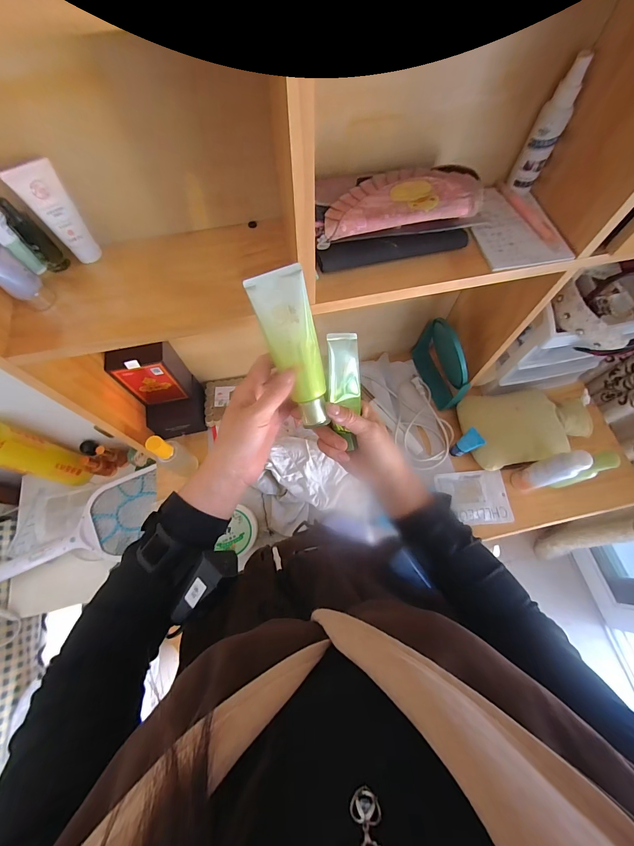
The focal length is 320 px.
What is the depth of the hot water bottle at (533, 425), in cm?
66.7
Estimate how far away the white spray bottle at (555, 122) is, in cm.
37.6
